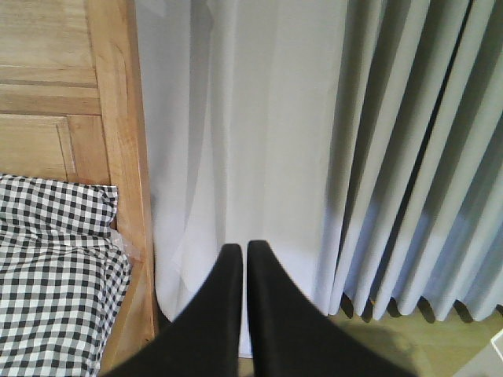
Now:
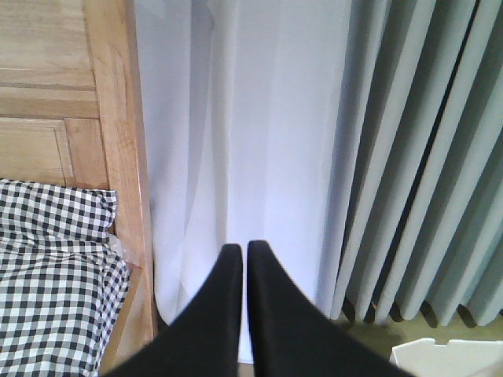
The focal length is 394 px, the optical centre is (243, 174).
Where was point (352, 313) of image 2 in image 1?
[350, 309]
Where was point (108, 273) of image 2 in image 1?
[110, 267]
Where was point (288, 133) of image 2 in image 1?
[286, 130]
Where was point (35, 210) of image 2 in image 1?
[38, 204]
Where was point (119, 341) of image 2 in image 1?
[121, 334]
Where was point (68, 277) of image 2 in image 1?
[71, 270]
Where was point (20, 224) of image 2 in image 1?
[23, 218]
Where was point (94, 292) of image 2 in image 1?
[97, 284]
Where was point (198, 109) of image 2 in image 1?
[198, 106]
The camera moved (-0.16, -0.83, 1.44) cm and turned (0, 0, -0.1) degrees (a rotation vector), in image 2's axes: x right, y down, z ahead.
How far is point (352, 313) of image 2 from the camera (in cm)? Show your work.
Match in image 1: (350, 309)
Lens distortion: small
Without the rotation = (350, 309) rotated by (0, 0, 0.1) degrees = (350, 309)
Disparity in y = 309 - 313 = -4 px, too small to triangulate
Depth by eye ≈ 128.8 cm
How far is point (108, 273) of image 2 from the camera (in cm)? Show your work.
Match in image 1: (110, 267)
Lens distortion: small
Without the rotation = (110, 267) rotated by (0, 0, 0.1) degrees = (110, 267)
Disparity in y = 267 - 273 = -6 px, too small to triangulate
Depth by eye ≈ 71.0 cm
